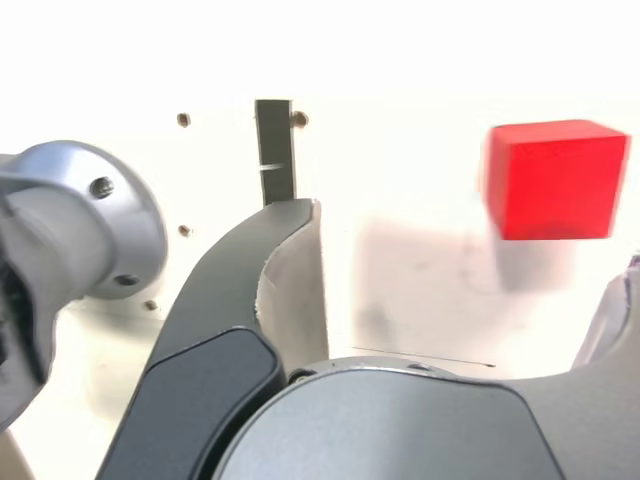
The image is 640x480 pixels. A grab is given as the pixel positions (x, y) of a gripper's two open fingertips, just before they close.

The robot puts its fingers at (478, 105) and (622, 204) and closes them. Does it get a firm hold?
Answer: Yes

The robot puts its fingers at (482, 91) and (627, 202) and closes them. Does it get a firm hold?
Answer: Yes

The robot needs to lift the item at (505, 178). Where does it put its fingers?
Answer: [[503, 252], [606, 72]]

